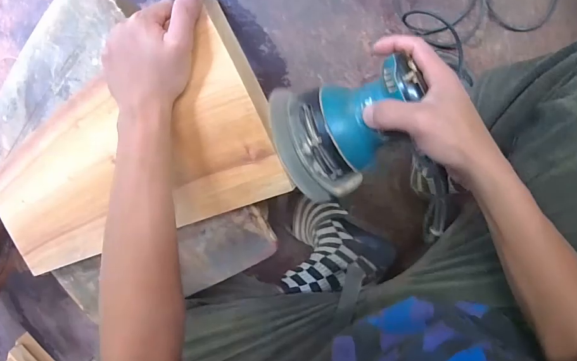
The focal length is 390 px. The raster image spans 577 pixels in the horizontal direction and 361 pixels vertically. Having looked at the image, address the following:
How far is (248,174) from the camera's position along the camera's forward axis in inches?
14.37

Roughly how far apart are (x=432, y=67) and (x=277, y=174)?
0.170 metres

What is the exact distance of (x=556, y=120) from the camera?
0.275 m

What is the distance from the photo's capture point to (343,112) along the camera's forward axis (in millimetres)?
349

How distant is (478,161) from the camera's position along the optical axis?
27.9 cm

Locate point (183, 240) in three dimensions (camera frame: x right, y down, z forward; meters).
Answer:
(-0.131, 0.073, 0.469)

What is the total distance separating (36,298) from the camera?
1426 mm

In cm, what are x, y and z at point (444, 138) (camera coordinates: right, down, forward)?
(12.1, -3.5, 28.3)

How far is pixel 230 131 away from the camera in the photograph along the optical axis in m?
0.354

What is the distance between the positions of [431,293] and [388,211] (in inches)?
14.60

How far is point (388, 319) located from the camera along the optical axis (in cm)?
37.8

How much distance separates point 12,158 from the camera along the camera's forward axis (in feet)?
1.580

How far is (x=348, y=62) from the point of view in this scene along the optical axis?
2.205 ft

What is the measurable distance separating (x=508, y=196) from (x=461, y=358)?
12.8cm

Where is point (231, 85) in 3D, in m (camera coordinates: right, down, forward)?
(-0.049, -0.085, 0.337)
